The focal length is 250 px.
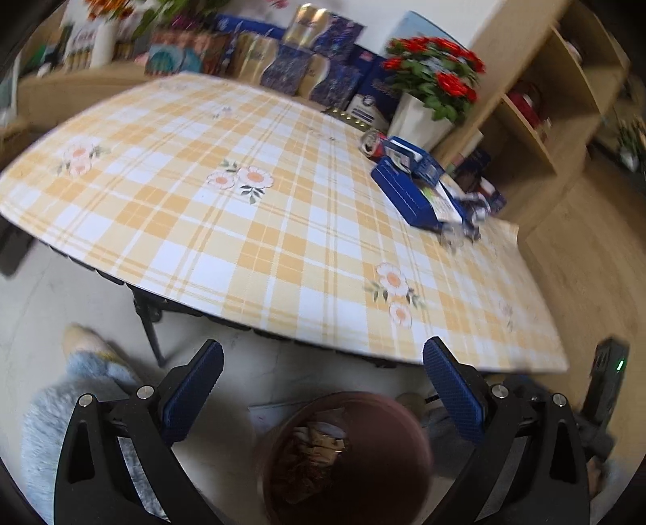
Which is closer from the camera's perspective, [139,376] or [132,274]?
[132,274]

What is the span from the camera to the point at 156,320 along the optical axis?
29.4 cm

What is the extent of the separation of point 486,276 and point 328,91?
71.9 centimetres

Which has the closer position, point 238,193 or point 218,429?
point 238,193

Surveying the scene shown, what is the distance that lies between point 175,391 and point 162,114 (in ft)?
1.18

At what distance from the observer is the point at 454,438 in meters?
0.34

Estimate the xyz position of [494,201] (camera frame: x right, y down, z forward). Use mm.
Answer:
(688, -265, 785)

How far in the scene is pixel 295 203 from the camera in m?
0.24

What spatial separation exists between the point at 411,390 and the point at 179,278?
0.85 metres

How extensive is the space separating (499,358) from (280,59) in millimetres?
880

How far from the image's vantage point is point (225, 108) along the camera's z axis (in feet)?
1.07

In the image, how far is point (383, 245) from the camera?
0.872 ft

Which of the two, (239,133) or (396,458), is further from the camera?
(396,458)

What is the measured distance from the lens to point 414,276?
0.26m

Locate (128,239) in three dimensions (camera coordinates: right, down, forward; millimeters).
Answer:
(-135, -20, 134)

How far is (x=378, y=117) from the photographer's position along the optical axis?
0.77 m

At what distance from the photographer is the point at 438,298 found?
0.26 metres

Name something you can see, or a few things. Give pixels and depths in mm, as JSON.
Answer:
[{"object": "bin", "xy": [363, 408], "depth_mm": 330}]
